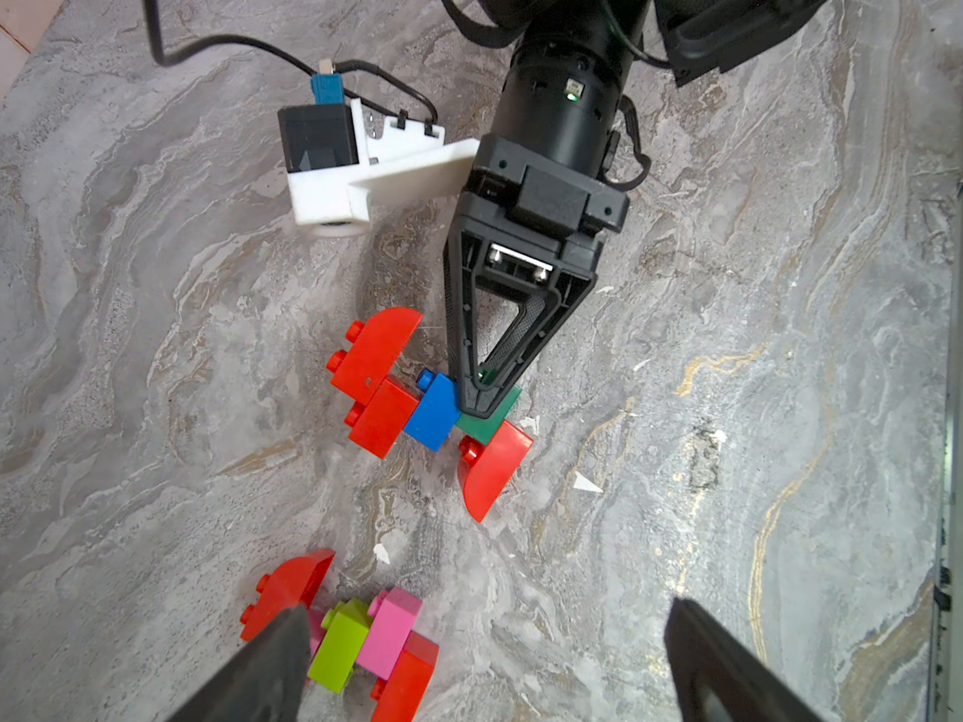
Depth-wise, along the approach, the lego @ <431, 413> lies in front of the fingers by 0.113 m.
Centering the tool tip on the lego @ <431, 413> calls for a sideways translation of 0.027 m to the left.
